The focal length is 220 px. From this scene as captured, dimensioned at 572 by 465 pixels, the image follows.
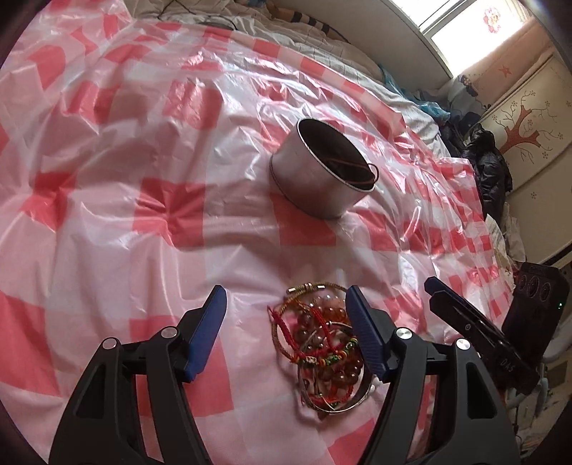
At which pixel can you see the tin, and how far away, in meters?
[322,172], 0.168 meters

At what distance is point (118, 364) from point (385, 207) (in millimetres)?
313

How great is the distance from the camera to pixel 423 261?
272 mm

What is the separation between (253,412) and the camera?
0.090m

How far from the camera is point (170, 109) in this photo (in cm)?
14.8

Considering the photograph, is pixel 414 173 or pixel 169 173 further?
pixel 414 173

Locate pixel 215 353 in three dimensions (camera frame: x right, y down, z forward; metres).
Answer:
(-0.038, 0.066, 0.105)

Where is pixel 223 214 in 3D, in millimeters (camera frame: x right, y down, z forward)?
(-45, -14, 160)

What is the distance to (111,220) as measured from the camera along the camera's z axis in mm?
110

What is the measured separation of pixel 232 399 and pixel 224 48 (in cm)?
44.5

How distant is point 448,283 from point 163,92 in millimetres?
465

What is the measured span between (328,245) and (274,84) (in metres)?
0.264

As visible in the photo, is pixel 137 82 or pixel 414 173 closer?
pixel 137 82

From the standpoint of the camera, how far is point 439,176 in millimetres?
615

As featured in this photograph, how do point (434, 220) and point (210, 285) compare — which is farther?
point (434, 220)

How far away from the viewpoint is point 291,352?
13.1 cm

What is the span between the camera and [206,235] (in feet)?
0.487

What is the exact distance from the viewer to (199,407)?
7.8 centimetres

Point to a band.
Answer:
(358, 172)

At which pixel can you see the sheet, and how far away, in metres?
[143, 250], 0.114 metres
